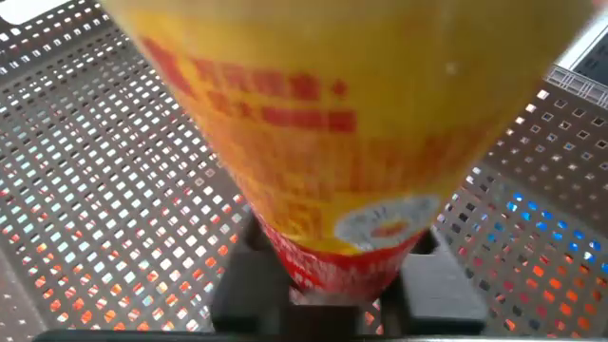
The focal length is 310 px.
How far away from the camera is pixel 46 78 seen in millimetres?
285

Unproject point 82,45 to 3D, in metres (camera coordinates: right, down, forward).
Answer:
(-0.215, -0.125, 0.297)

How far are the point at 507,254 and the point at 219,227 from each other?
202mm

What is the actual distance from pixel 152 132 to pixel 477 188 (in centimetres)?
26.0

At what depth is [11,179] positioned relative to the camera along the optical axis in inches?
9.69

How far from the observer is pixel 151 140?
250mm

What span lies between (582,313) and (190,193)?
274 mm

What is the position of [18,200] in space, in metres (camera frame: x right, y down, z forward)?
(-0.222, 0.020, 0.239)

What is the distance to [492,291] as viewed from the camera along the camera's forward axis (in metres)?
0.21

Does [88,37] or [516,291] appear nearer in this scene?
[516,291]

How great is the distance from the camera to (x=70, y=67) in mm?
288

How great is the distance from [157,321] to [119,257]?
54 millimetres

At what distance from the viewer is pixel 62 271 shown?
21.6 centimetres

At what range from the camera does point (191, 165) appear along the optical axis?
0.778 ft

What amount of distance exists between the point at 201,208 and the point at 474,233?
0.20 metres

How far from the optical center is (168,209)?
0.23 metres

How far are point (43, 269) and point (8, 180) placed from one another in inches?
3.40

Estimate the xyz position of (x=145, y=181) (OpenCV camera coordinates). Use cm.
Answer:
(-12.1, 0.5, 23.7)

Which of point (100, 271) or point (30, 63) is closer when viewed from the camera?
point (100, 271)

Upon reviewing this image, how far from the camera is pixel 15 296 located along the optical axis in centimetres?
20.2
